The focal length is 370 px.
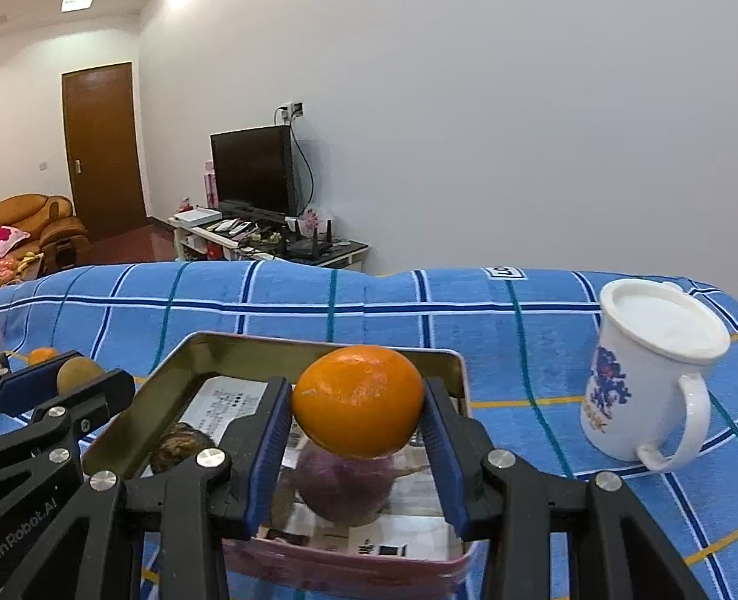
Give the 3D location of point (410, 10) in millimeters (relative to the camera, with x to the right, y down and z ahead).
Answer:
(174, -1095, 1091)

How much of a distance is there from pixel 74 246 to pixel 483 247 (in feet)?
10.766

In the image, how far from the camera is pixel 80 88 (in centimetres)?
273.0

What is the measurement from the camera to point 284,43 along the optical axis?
5.157ft

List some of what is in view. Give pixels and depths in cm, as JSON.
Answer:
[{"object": "orange", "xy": [359, 399], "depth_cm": 9.8}]

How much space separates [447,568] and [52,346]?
1.381 ft

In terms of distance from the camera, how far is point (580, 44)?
0.781 meters

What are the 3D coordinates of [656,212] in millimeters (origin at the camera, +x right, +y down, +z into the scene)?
(849, -247, 827)

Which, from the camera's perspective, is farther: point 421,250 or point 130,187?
point 130,187

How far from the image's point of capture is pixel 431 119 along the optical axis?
1.237m

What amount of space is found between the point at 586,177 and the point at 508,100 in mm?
352

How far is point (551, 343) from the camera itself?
280mm

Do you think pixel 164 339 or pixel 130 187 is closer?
pixel 164 339

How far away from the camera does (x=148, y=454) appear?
0.204 m

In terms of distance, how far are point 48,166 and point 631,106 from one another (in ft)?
15.915

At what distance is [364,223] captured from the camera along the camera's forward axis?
5.377 ft

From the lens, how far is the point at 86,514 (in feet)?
0.155

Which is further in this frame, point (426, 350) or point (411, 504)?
point (426, 350)
